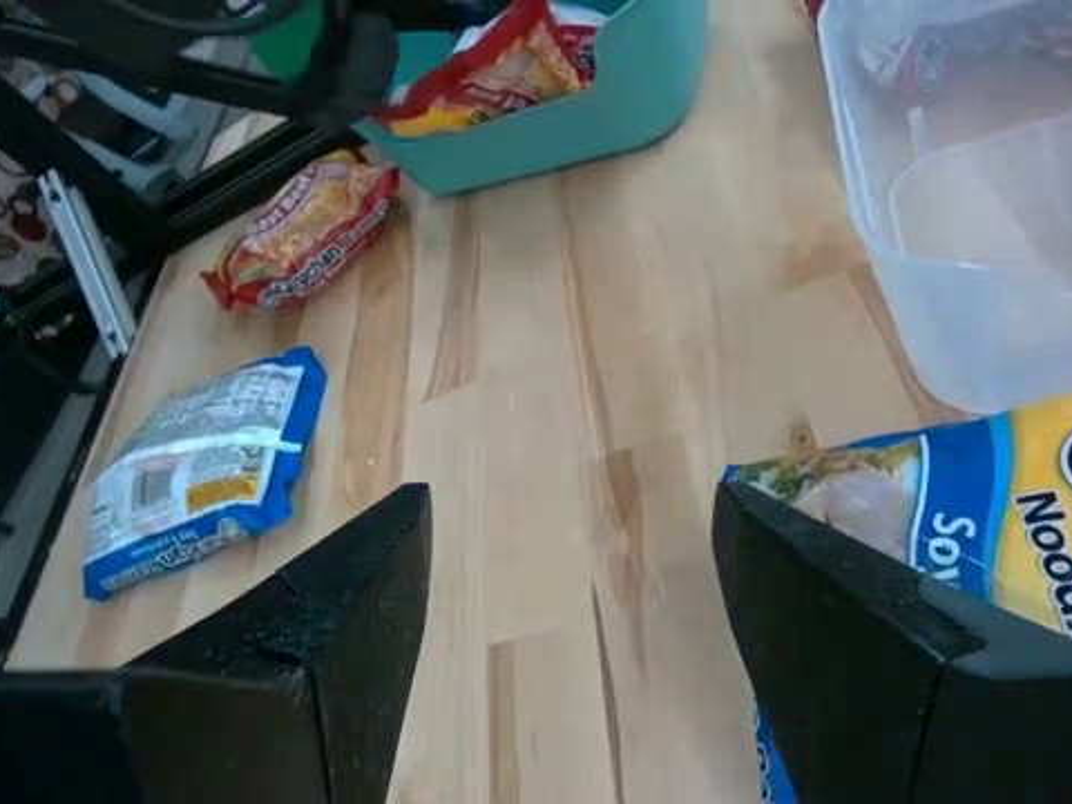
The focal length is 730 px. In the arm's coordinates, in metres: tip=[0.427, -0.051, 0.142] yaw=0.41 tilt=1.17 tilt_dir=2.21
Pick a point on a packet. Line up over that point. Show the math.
Packet: pixel (490, 65)
Going straight down, the gripper lands at: (797, 769)
Offset right in the image ≈ -0.044 m
Offset up in the image ≈ 0.281 m
Image right, in the arm's axes = (cos(yaw), sin(yaw)) = (cos(0.41), sin(0.41)) = (0.917, 0.399)
Image up, in the arm's axes = (-sin(yaw), cos(yaw)) = (-0.399, 0.917)
Move = offset right * image right + offset up * image up = -0.044 * (0.917, 0.399) + 0.281 * (-0.399, 0.917) = (-0.152, 0.240) m
Goal = tip + move = (0.427, -0.051) + (-0.152, 0.240) = (0.275, 0.189) m
Distance to move = sqrt((-0.152)^2 + 0.240^2) = 0.284 m
Lined up to begin with (within 0.02 m)? 0.284 >= 0.02, so no
